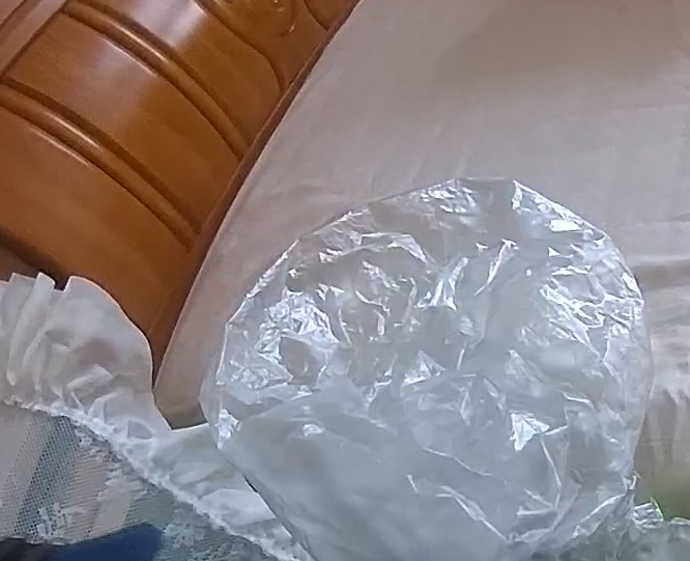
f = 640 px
| the point at (641, 285) vs the point at (496, 232) nearer | The point at (496, 232) |
| the point at (142, 549) or the point at (484, 472) in front | The point at (484, 472) |
| depth to the point at (422, 366) | 13.1 centimeters |
| the point at (196, 555) vs the point at (569, 125) nearer | The point at (196, 555) |
